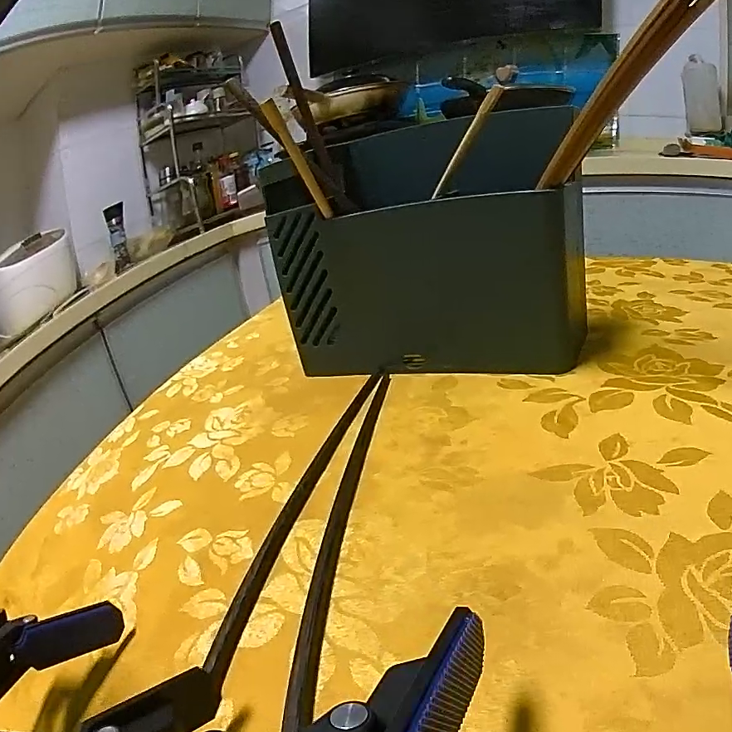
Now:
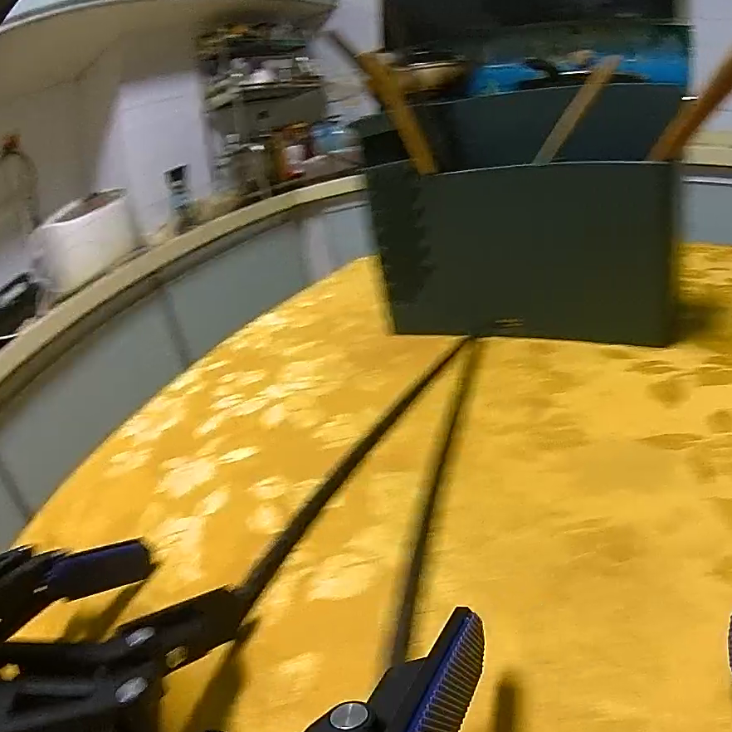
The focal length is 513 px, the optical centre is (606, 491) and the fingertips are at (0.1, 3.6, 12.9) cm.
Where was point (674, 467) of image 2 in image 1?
[561, 499]
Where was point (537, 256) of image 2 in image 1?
[435, 293]
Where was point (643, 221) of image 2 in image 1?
[535, 250]
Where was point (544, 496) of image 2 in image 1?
[436, 537]
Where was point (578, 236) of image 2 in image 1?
[472, 270]
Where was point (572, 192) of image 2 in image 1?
[464, 227]
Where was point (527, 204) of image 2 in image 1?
[421, 242]
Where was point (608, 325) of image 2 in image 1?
[511, 354]
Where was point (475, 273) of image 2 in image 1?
[379, 313]
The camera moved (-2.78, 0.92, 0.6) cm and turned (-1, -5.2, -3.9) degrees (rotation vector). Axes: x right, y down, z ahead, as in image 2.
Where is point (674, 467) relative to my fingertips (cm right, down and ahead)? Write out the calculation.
Same point in image 1: (561, 499)
Lens distortion: small
Without the rotation = (561, 499) rotated by (1, 5.2, 3.9) degrees = (608, 489)
Parallax in x = 608 − 674 = -66 px
Pixels from centre = 608 − 606 = 2 px
Depth = (focal length × move right − pixels from centre × move ahead) / parallax = (513 × (-2.78) − 2 × 0.6) / (-66) = (-1426.14 − 1.2) / (-66) = -1427.34 / (-66) = 21.6 cm
Right of the camera = (x − centre x) × depth / focal length = (674 − 606) × 21.6 / 513 = 2.9 cm
Down from the camera = (y − centre y) × depth / focal length = (467 − 491) × 21.6 / 513 = -1.0 cm
Offset = (right, down, depth) − fingertips = (2.9, -1.0, 21.6) − (0.1, 3.6, 12.9) = (2.8, -4.6, 8.7) cm
Between the fingers? no
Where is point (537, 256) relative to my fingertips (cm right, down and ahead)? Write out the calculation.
Same point in image 1: (435, 293)
Lens distortion: too large to triangulate
Depth ≈ 27.8 cm
Right of the camera ≈ -4.1 cm
Down from the camera ≈ -13.8 cm
Offset = (right, down, depth) − fingertips = (-4.1, -13.8, 27.8) − (0.1, 3.6, 12.9) = (-4.2, -17.4, 14.9) cm
Between the fingers? no
